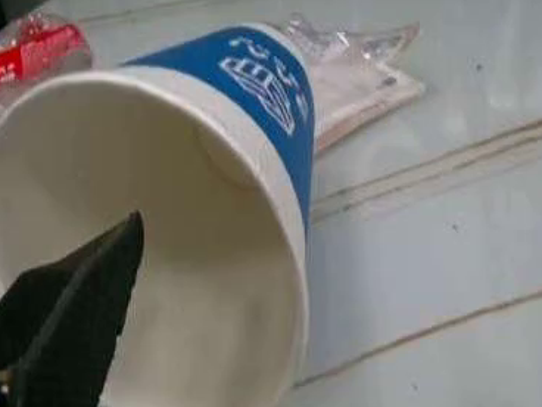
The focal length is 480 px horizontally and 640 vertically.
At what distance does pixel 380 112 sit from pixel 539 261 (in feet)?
0.39

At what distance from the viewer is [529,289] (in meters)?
0.16

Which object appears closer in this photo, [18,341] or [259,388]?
[18,341]

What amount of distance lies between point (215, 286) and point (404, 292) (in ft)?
0.23

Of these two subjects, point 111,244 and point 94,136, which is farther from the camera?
point 94,136

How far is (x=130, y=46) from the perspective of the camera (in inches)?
17.09

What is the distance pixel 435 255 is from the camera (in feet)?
0.59

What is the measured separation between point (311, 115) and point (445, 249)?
0.221 ft

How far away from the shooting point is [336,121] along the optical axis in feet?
0.86

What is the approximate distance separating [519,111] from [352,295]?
0.14 metres

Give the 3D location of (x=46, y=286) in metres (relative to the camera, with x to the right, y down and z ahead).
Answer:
(-0.042, 0.012, 0.092)

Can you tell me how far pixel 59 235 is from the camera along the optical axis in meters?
0.15

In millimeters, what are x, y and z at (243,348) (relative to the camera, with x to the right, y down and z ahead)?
(-9, 36, 159)

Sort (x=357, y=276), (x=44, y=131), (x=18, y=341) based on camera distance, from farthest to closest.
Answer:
(x=357, y=276) → (x=44, y=131) → (x=18, y=341)

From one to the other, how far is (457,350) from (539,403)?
2.6cm

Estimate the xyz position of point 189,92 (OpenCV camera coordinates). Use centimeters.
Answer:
(-1.9, -2.0, 11.6)

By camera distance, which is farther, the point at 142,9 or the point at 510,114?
the point at 142,9

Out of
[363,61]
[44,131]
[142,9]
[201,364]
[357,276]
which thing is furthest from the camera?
[142,9]

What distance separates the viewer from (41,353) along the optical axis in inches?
3.11

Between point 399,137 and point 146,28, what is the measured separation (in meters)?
0.30

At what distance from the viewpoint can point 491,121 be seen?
243 mm

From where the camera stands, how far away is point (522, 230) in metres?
0.18

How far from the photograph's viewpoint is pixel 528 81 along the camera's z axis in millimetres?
268
